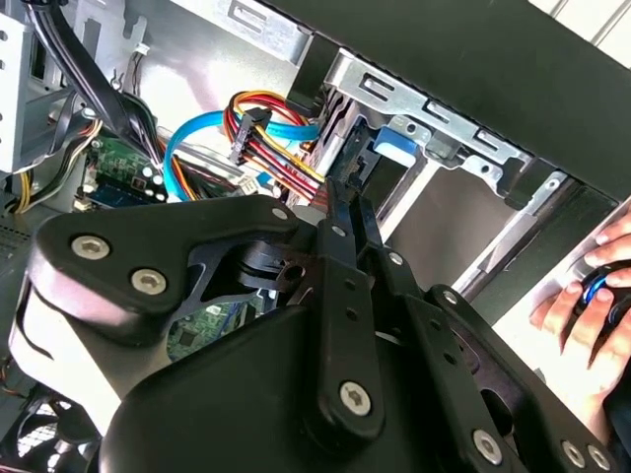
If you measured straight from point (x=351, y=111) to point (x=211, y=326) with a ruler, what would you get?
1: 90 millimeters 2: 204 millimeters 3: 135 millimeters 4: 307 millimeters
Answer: 4
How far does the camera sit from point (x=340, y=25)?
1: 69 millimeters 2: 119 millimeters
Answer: 2
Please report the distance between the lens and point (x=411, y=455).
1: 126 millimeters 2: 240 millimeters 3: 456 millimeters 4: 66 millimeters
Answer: 4
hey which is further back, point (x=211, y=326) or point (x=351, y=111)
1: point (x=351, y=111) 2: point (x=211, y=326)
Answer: 2
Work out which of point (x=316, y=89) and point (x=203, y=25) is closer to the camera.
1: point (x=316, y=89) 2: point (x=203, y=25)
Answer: 1
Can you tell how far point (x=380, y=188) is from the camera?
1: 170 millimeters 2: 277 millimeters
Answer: 1
